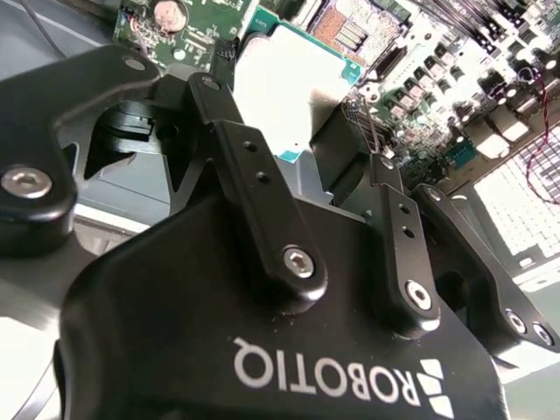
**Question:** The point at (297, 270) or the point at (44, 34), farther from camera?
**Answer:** The point at (44, 34).

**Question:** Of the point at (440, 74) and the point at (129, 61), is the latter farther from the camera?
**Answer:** Nope.

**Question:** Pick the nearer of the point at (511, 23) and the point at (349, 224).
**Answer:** The point at (349, 224).

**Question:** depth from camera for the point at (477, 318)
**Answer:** 98 mm.

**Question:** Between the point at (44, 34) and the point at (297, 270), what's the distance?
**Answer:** 227 mm.

